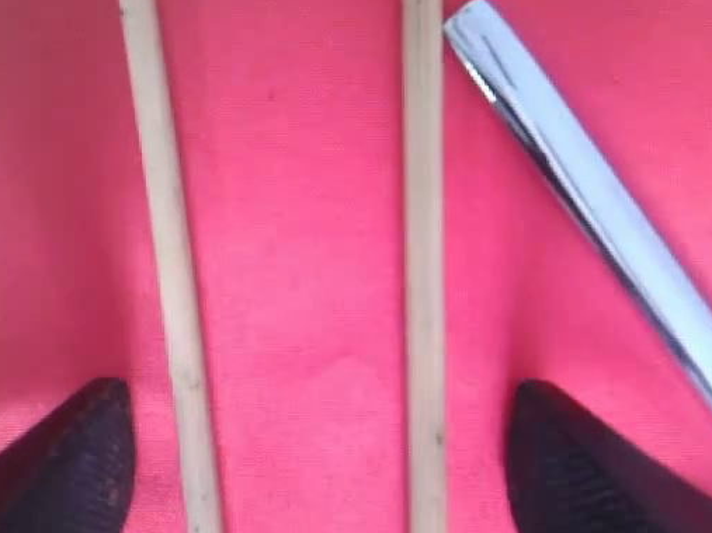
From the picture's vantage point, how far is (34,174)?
0.12 meters

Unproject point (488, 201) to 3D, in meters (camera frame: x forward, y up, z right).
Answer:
(0.123, 0.012, 0.023)

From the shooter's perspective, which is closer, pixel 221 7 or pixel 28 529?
pixel 28 529

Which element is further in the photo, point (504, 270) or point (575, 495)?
point (504, 270)

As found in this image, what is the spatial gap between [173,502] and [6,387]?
0.04m

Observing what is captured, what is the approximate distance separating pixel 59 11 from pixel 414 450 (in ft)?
0.32

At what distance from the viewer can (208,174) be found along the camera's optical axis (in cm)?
11.9

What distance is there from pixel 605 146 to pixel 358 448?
2.69 inches

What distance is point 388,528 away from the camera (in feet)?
0.41

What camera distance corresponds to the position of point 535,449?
0.11m

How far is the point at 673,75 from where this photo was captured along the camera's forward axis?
124mm

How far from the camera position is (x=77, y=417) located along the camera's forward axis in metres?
0.10

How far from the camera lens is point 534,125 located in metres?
0.12

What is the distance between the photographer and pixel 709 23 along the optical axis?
124mm

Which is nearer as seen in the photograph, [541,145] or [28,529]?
[28,529]

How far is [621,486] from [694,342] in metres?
0.05

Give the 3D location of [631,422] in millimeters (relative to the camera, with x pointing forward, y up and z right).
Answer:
(127, -27, 48)

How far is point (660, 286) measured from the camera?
12.5 cm

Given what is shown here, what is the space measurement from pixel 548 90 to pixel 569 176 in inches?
0.60

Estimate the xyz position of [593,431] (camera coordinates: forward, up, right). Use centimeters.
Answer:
(10.1, -2.3, 3.3)

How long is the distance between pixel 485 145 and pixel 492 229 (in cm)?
1.5
